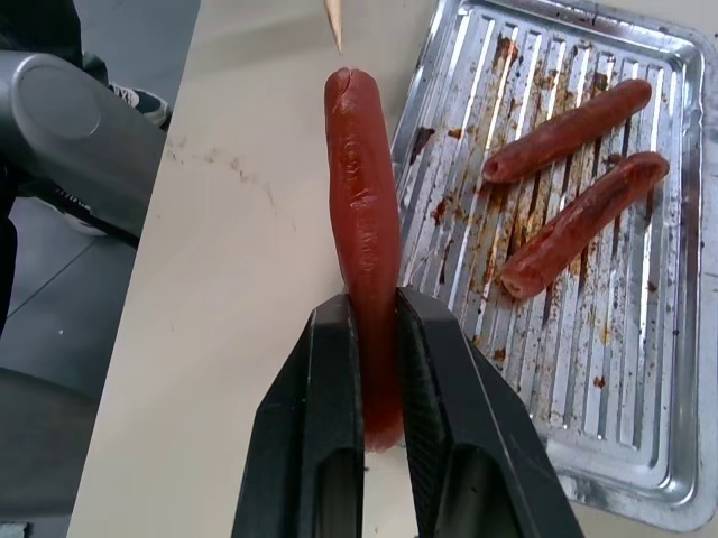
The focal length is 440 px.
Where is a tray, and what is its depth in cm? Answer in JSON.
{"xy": [607, 358], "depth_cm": 17.4}
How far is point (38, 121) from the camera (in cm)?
31.3
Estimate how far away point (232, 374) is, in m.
0.16
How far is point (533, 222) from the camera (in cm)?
19.1
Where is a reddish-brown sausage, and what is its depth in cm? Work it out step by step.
Pixel: (362, 195)
Edge pixels: (352, 70), (383, 449)
Size in pixels = √((383 - 352)² + (449 - 70)²) = 380 px
Real size ≈ 8.4 cm
Distance from the camera = focal length × real size / size in pixels = 440 × 8.4 / 380 = 9.7 cm
